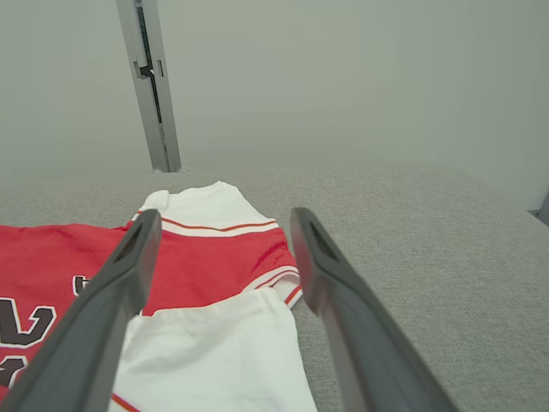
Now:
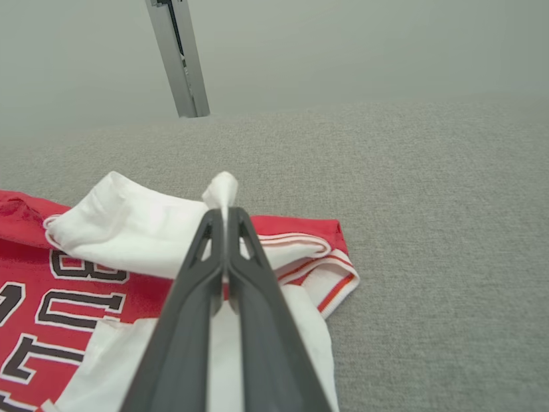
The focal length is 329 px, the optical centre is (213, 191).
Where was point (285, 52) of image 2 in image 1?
[247, 122]
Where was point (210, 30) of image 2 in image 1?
[185, 101]
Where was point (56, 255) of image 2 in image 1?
[79, 282]
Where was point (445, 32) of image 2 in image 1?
[368, 114]
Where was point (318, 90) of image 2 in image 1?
[273, 153]
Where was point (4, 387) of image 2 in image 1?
hidden
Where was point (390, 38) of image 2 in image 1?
[328, 116]
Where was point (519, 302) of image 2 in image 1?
[409, 297]
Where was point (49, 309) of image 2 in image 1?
hidden
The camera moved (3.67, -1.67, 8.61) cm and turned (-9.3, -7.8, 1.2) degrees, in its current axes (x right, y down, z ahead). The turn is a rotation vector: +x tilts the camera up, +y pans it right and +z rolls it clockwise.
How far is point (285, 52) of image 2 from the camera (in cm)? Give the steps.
In image 1: (247, 122)
Lens distortion: small
Without the rotation = (247, 122) rotated by (9.3, 7.8, -1.2) degrees = (294, 60)
Disparity in x = 294 - 285 = 9 px, too small to triangulate
Estimated depth ≈ 62.6 cm
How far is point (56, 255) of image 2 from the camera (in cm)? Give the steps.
In image 1: (79, 282)
Lens distortion: small
Without the rotation = (79, 282) rotated by (9.3, 7.8, -1.2) degrees = (133, 226)
Disparity in x = 133 - 56 = 77 px
Pixels from centre = 133 - 213 = -80 px
Depth = (focal length × move right - pixels from centre × move ahead) / disparity = (329 × 3.67 - (-80) × 8.61) / 77 = (1207.43 - (-688.8)) / 77 = 1896.23 / 77 = 24.6 cm
